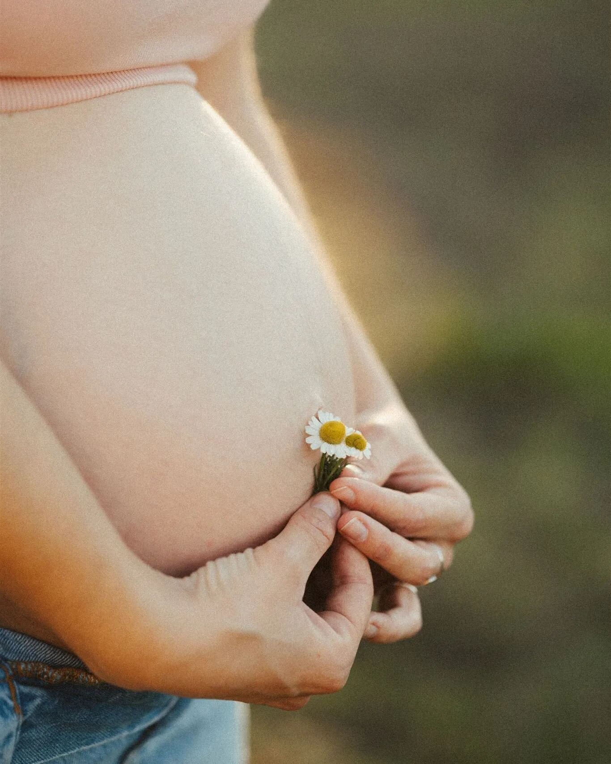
The true width of the small bouquet of daisies at (333, 447) is 3 cm.
